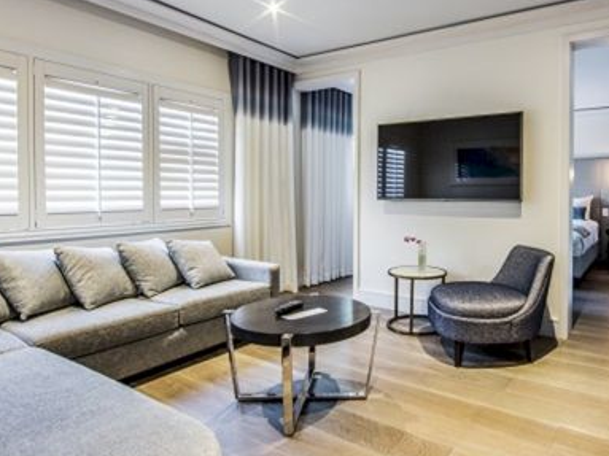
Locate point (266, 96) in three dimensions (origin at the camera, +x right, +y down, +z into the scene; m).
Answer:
(-0.39, -1.42, 4.75)

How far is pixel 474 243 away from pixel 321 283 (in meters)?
2.38

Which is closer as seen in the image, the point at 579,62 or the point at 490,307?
the point at 490,307

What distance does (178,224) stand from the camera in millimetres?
4201

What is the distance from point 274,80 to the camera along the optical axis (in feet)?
15.9

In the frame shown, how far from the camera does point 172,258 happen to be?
365 centimetres

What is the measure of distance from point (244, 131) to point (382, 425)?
3.15 meters

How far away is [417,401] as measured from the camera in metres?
2.58

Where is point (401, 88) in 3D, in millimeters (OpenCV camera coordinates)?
(980, -1407, 4274)

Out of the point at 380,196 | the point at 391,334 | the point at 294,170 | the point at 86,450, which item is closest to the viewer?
the point at 86,450

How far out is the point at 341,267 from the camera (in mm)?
6167

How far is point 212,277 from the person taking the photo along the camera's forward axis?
11.9ft

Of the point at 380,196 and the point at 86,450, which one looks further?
the point at 380,196

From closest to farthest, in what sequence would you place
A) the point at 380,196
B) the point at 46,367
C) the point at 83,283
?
the point at 46,367, the point at 83,283, the point at 380,196

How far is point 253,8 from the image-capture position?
11.8ft

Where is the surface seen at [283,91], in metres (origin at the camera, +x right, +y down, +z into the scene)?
(-0.21, -1.55, 4.97)

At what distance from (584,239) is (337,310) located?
4.26 meters

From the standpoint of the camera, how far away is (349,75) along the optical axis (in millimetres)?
4630

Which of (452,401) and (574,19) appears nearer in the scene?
(452,401)

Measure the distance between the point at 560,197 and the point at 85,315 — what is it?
350 cm

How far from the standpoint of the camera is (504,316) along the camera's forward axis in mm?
2922

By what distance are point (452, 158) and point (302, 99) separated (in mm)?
2215

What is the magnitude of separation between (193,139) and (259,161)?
0.76 meters
